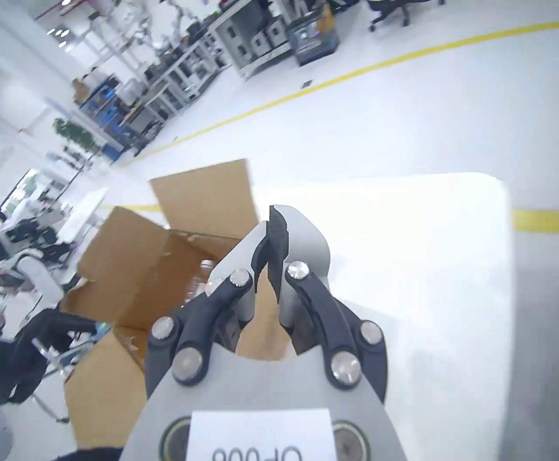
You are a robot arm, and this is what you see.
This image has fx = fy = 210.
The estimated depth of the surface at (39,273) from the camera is 1662 mm.
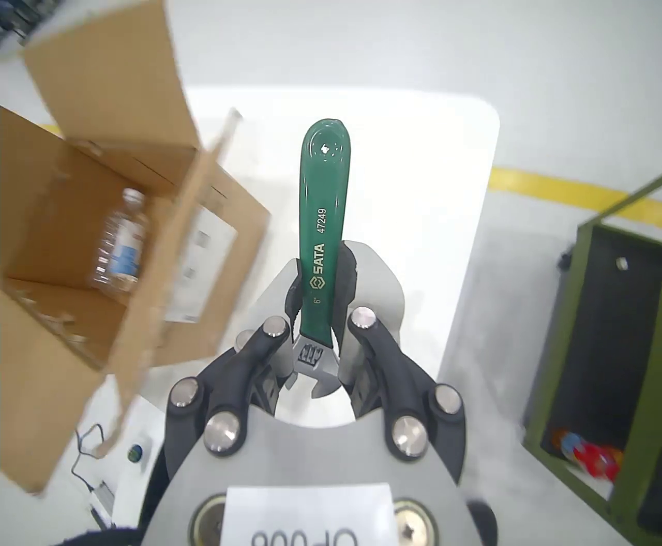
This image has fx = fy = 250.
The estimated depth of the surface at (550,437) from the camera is 578 mm.
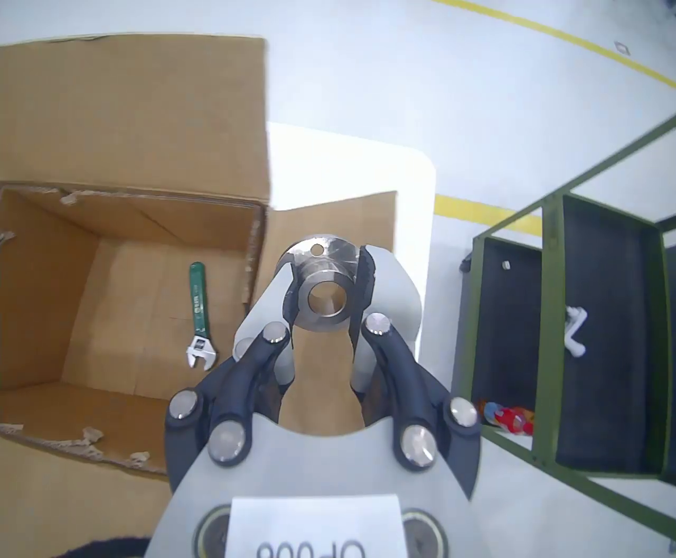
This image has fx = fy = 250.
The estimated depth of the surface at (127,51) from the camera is 165 mm.
